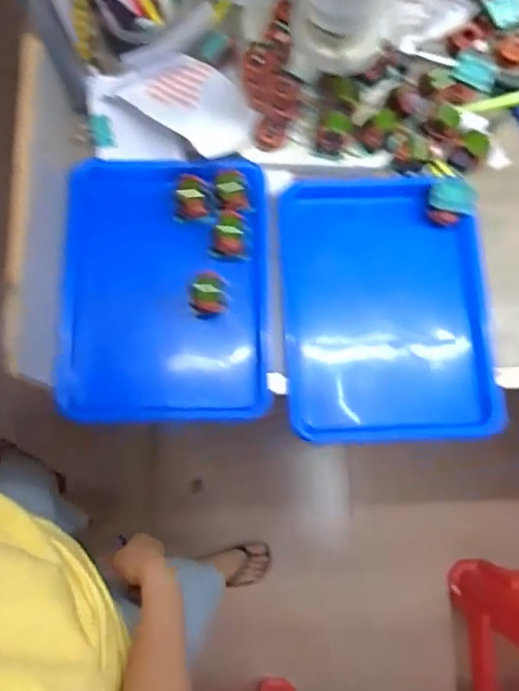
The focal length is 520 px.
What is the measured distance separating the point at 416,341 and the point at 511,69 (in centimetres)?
40.6

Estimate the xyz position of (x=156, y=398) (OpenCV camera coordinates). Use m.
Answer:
(-0.121, 0.062, 0.612)

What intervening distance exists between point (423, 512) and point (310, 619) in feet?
1.352

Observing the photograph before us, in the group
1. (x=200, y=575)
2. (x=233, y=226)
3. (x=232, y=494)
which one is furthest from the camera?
(x=232, y=494)

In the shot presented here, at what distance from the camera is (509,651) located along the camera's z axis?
4.535ft

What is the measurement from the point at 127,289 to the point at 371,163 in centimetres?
35.7

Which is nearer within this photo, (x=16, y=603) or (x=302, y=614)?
(x=16, y=603)

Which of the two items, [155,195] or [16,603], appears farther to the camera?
[155,195]

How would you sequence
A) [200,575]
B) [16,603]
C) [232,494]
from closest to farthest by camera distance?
[16,603]
[200,575]
[232,494]

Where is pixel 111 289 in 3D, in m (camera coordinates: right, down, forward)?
(-0.191, -0.072, 0.670)

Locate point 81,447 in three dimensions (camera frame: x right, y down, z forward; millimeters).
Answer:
(-472, 271, 1379)

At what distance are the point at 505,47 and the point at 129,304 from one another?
2.069ft

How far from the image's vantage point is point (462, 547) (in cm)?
136.9

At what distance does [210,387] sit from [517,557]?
1.140 meters

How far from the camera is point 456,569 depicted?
49.88 inches

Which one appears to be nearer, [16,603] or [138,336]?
[16,603]

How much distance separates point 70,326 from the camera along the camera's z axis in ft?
2.135

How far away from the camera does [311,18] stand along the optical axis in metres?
0.499

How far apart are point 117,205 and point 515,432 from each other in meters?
1.208

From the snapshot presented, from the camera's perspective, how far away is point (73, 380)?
2.045 feet

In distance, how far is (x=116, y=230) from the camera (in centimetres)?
67.9

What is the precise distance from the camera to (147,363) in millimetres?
638

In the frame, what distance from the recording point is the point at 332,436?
0.605 meters
